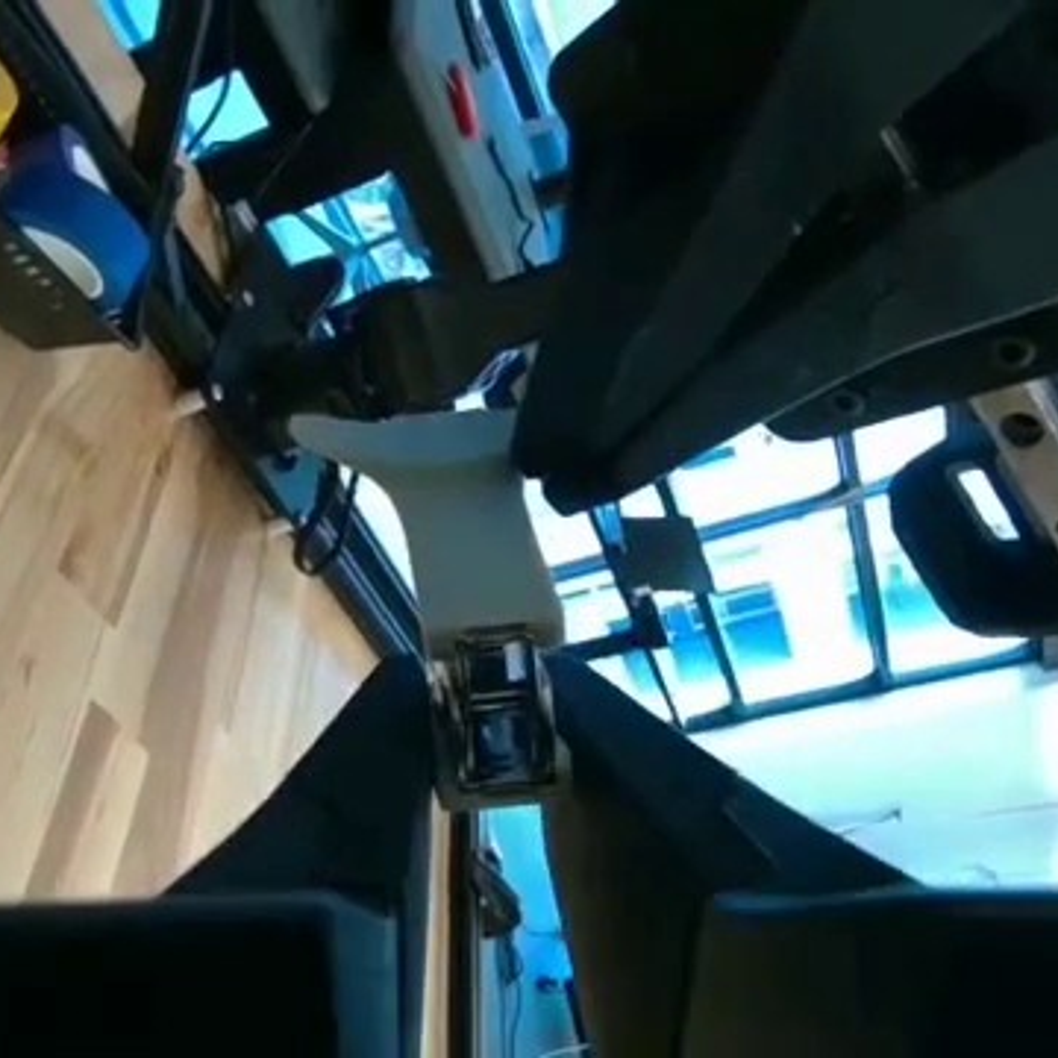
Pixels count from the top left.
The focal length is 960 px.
- Any idea how wide the blue tape roll at (54, 201) is?
A) 5.3 cm B) 3.5 cm
- B)
- What distance separates the blue tape roll at (54, 201) from the camera?
A) 79.1 cm B) 37.9 cm
- B)
